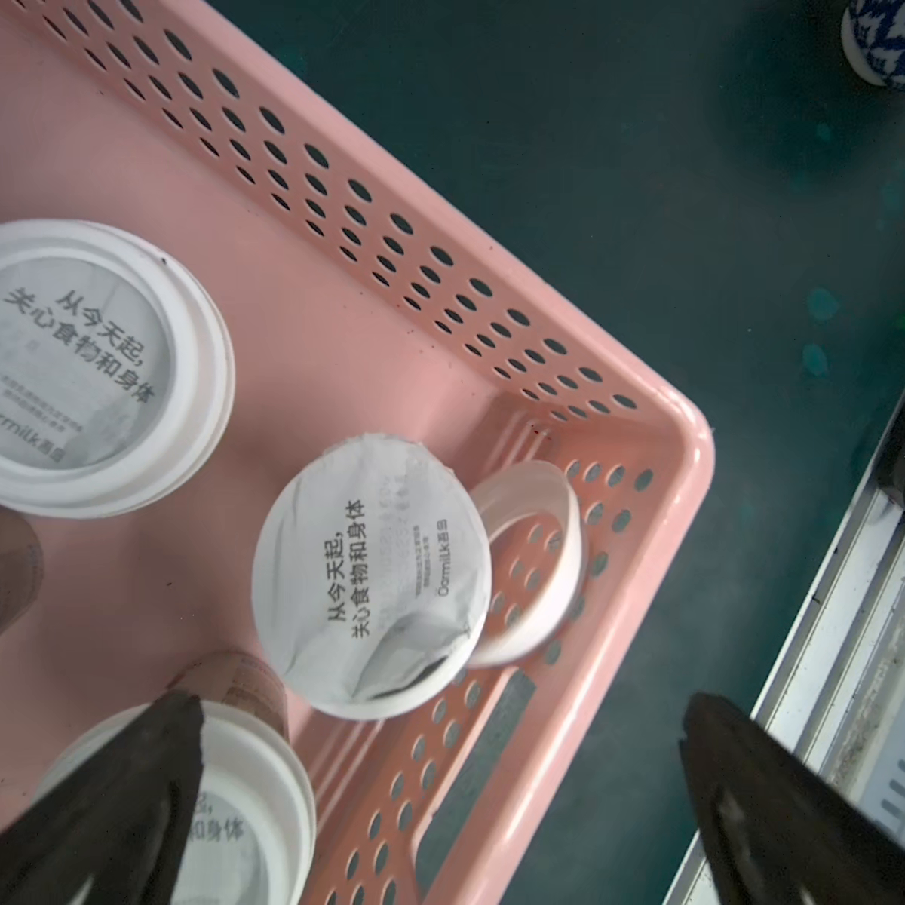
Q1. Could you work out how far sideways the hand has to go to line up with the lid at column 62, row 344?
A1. Left 0.094 meters

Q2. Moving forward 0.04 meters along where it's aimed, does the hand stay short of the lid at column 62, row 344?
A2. Yep

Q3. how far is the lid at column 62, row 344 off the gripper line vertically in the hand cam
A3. Up 0.051 meters

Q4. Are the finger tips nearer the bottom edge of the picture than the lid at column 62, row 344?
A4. Yep

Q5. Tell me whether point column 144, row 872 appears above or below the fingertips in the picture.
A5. Below

